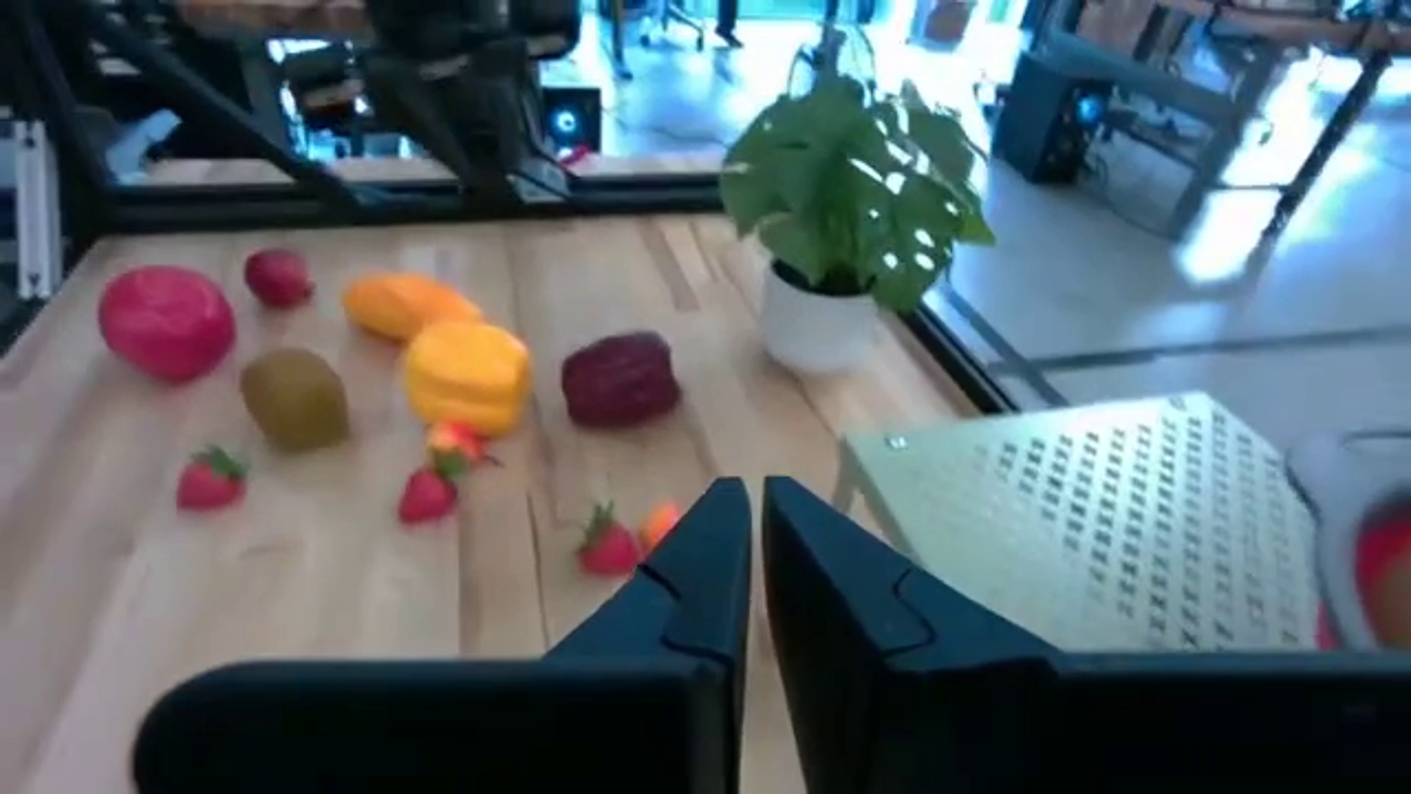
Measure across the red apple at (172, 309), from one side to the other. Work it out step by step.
True size ≈ 7.6 cm
Edges: (142, 370), (191, 271)
Apparent size = sqrt((191 - 142)^2 + (370 - 271)^2) = 110 px
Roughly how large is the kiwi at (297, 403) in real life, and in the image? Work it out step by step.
True size ≈ 7.1 cm
Edges: (279, 348), (312, 449)
Apparent size = sqrt((312 - 279)^2 + (449 - 348)^2) = 106 px
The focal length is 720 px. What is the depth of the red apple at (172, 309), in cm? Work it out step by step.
Distance from the camera = focal length * true size / apparent size = 720 * 7.6 / 110 = 49.7 cm
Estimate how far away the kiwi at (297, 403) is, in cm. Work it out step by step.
Distance from the camera = focal length * true size / apparent size = 720 * 7.1 / 106 = 48.2 cm
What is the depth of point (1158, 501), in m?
0.317
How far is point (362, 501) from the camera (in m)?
0.449
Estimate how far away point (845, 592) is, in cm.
7.0
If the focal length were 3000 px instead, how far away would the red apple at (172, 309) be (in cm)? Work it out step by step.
Distance from the camera = focal length * true size / apparent size = 3000 * 7.6 / 110 = 207.3 cm
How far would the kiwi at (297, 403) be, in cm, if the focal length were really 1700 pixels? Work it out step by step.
Distance from the camera = focal length * true size / apparent size = 1700 * 7.1 / 106 = 113.9 cm
